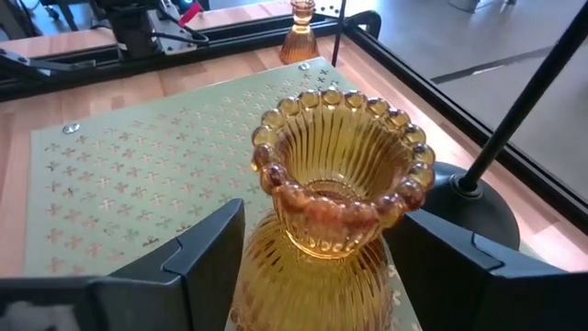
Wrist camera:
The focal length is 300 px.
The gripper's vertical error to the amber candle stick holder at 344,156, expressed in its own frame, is one inch up.
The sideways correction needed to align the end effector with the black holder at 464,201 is three inches to the right.
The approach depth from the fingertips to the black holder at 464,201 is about one inch.
